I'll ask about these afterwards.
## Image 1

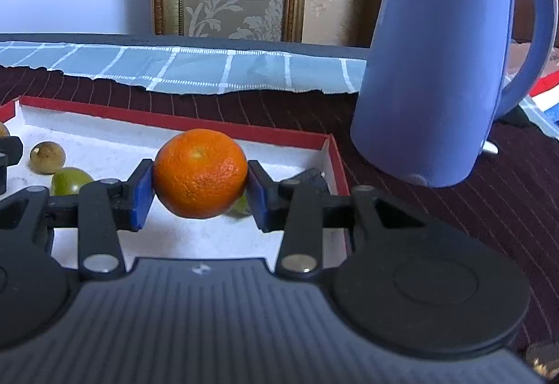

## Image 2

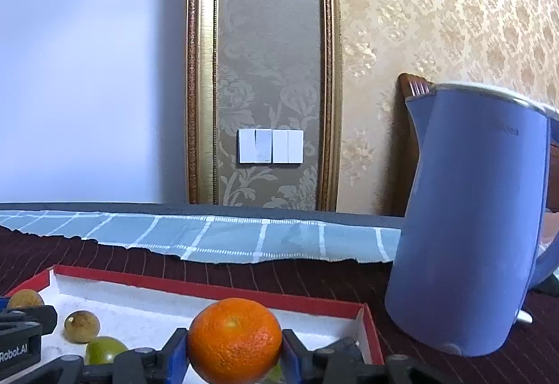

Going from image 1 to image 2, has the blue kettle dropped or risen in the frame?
dropped
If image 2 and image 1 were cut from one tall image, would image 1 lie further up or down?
down
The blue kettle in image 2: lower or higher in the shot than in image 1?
lower
